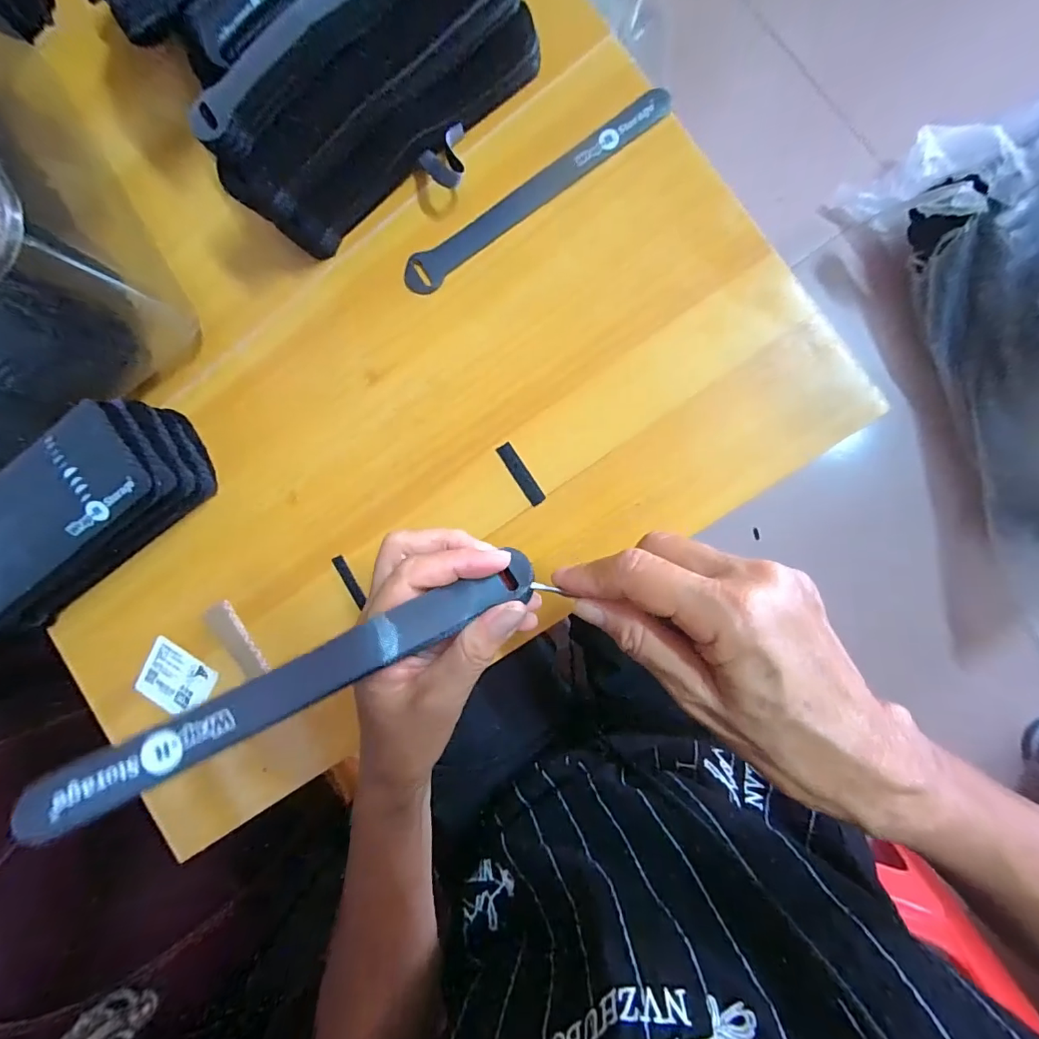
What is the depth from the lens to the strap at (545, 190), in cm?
32.6
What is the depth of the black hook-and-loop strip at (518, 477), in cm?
32.8
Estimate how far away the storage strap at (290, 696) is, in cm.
19.7
